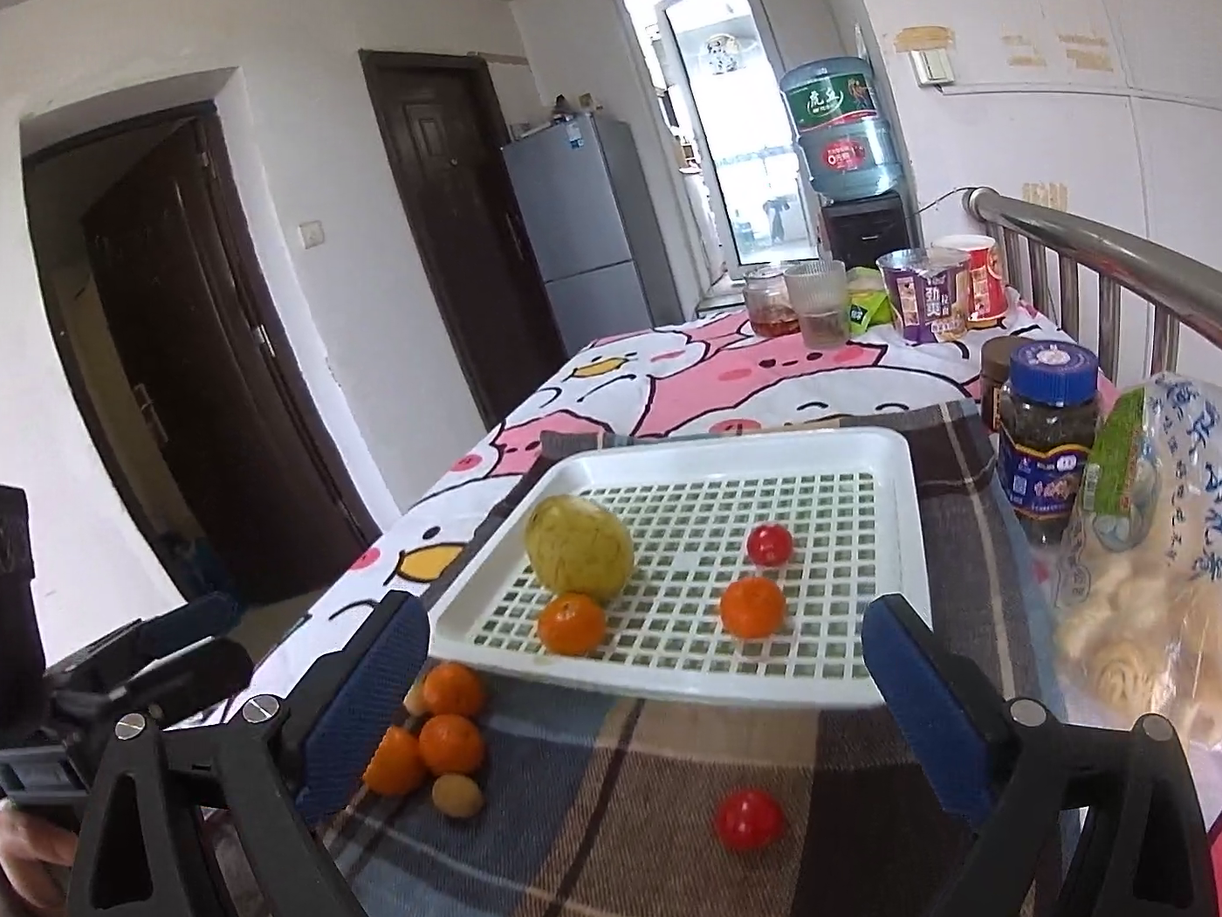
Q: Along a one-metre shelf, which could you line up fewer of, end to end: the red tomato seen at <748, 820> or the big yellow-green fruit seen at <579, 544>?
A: the big yellow-green fruit
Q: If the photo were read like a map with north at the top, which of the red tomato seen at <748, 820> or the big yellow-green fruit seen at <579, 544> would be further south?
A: the red tomato
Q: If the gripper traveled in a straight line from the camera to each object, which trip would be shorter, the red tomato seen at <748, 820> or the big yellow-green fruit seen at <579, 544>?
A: the red tomato
